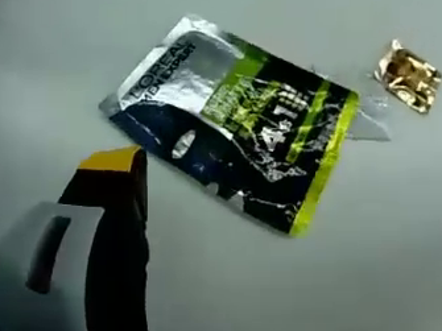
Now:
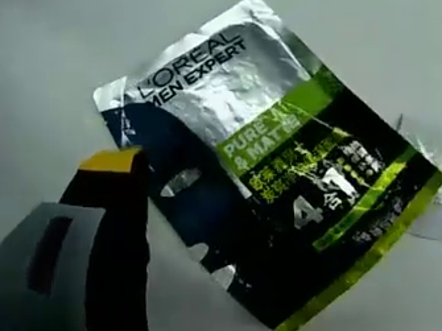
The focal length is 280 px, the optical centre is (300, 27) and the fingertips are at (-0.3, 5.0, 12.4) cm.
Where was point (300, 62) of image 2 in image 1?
[235, 48]
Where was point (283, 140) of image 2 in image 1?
[240, 96]
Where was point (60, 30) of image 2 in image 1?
[46, 73]
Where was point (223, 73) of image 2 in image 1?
[186, 66]
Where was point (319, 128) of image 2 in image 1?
[260, 84]
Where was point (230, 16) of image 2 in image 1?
[178, 30]
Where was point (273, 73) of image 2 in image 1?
[219, 58]
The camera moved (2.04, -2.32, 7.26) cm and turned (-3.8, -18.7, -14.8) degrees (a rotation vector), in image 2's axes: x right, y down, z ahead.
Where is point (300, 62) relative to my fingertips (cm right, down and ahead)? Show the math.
Match in image 1: (235, 48)
Lens distortion: small
With the camera's turn undone = (235, 48) rotated by (3.8, 18.7, 14.8) degrees = (326, 24)
Shift in y = 24 − 62 = -38 px
Pixels from centre = 24 − 27 = -3 px
Depth = (focal length × move down − pixels from centre × move ahead) ÷ shift = (280 × (-2.32) − (-3) × 7.26) ÷ (-38) = (-649.6 − (-21.78)) ÷ (-38) = -627.82 ÷ (-38) = 16.5 cm
Right of the camera = (x − centre x) × depth ÷ focal length = (300 − 300) × 16.5 ÷ 280 = 0.0 cm
Down from the camera = (y − centre y) × depth ÷ focal length = (62 − 27) × 16.5 ÷ 280 = 2.1 cm
From the fingertips = (right, down, depth) − fingertips = (0.0, 2.1, 16.5) − (-0.3, 5.0, 12.4) = (0.3, -2.9, 4.1) cm
Between the fingers? no
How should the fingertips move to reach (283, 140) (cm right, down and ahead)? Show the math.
Match in image 1: (240, 96)
Lens distortion: small
With the camera's turn undone = (240, 96) rotated by (3.8, 18.7, 14.8) degrees = (319, 70)
Shift in y = 70 − 140 = -70 px
Pixels from centre = 70 − 27 = 43 px
Depth = (focal length × move down − pixels from centre × move ahead) ÷ shift = (280 × (-2.32) − 43 × 7.26) ÷ (-70) = (-649.6 − 312.18) ÷ (-70) = -961.78 ÷ (-70) = 13.7 cm
Right of the camera ≈ -0.9 cm
Down from the camera ≈ 5.9 cm
From the fingertips = (right, down, depth) − fingertips = (-0.9, 5.9, 13.7) − (-0.3, 5.0, 12.4) = (-0.6, 0.9, 1.3) cm
Between the fingers? maybe
